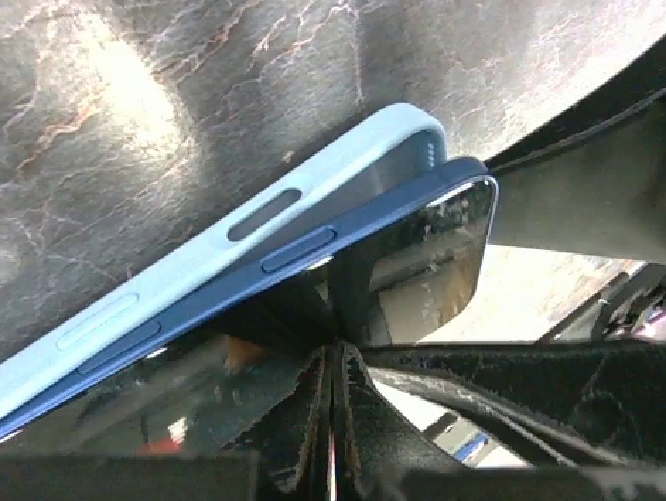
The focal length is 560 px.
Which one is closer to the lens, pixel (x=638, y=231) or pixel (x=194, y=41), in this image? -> Looks like pixel (x=194, y=41).
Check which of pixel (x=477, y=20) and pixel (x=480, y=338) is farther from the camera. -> That's pixel (x=480, y=338).
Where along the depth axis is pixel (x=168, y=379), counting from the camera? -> It's 12.1 centimetres away.
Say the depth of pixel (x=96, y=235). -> Approximately 11.1 centimetres.
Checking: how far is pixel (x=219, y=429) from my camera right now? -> 13.8 centimetres, roughly.
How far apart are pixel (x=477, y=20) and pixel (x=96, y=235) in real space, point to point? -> 10.8 centimetres or so.
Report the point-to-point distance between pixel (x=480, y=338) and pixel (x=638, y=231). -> About 15.5 centimetres apart.
